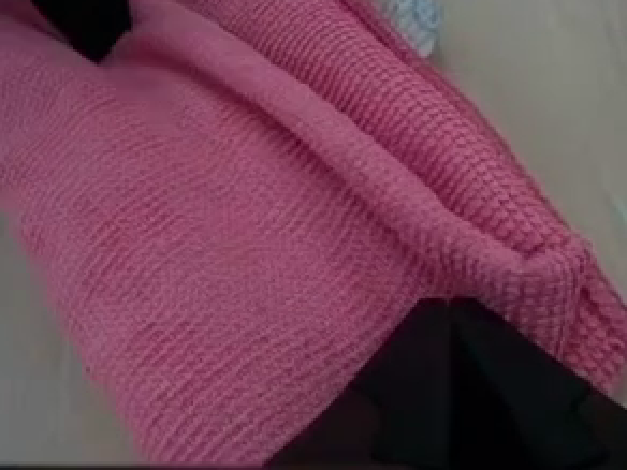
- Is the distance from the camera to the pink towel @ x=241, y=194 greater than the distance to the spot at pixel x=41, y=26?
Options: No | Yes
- No
